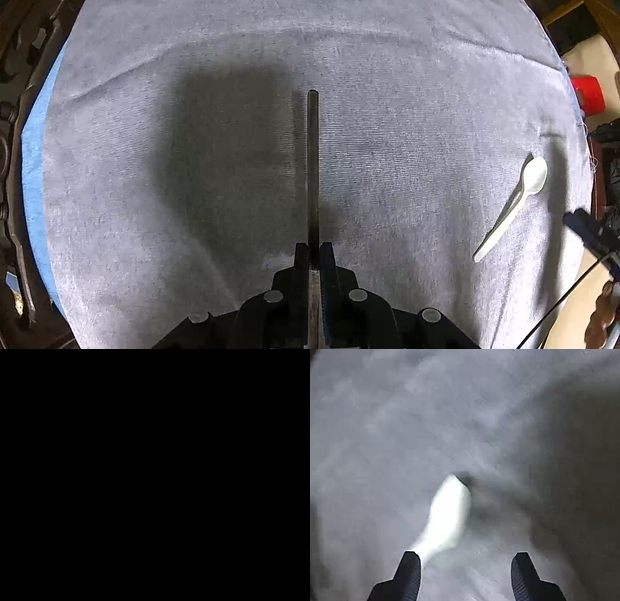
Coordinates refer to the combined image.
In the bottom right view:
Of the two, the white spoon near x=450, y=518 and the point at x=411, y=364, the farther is the point at x=411, y=364.
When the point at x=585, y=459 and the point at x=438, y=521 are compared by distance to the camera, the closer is the point at x=585, y=459.
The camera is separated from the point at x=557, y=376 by 16.7 centimetres.
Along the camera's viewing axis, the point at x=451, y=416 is 21.8 centimetres out.
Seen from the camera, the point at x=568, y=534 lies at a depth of 14.6 centimetres.
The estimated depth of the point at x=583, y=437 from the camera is 15.1 centimetres.
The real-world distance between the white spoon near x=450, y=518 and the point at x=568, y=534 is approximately 8.4 centimetres.
